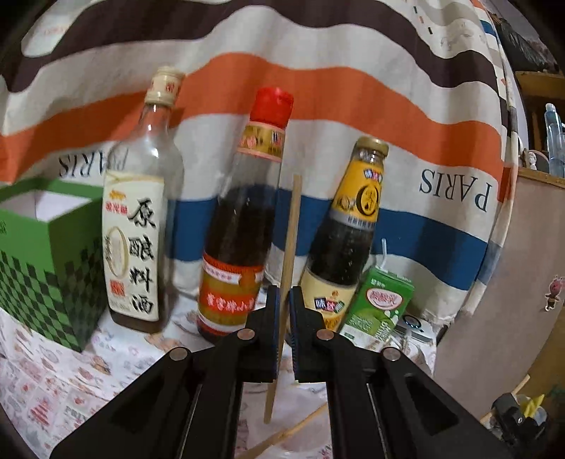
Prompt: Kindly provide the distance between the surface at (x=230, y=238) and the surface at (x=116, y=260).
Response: 10.8 cm.

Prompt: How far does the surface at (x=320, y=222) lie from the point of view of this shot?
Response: 21.2 cm.

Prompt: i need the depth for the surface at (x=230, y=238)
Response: 17.8 cm.

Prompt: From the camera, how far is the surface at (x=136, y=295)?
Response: 16.3 cm.

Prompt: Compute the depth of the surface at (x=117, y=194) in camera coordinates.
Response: 13.4 cm.

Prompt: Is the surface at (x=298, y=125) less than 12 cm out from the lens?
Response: No.

